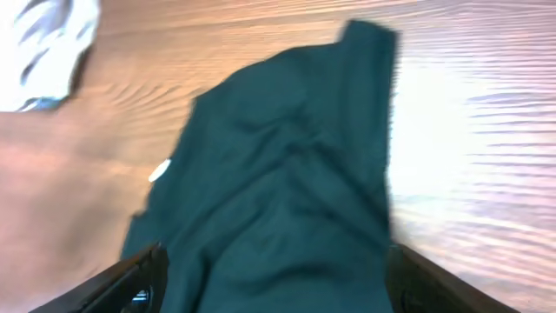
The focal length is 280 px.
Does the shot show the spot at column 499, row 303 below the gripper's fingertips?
yes
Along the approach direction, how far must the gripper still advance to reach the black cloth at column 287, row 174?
0.220 meters
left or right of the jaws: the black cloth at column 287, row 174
right
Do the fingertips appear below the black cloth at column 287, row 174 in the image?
yes
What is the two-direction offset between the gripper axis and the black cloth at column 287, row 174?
right by 0.012 meters; down by 0.086 meters
